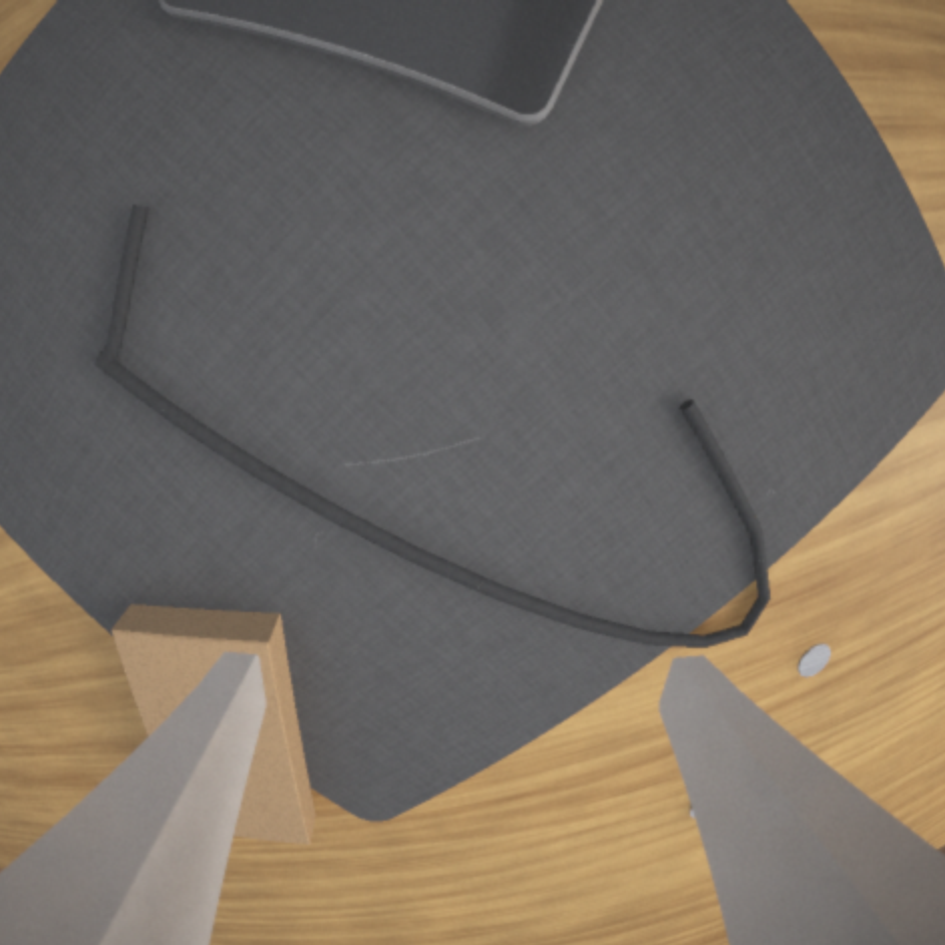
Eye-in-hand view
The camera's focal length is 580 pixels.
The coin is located 241mm from the end effector's fingertips.
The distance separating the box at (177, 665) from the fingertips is 162mm.
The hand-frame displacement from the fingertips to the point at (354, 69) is 31mm to the left, 139mm up and 114mm forward.
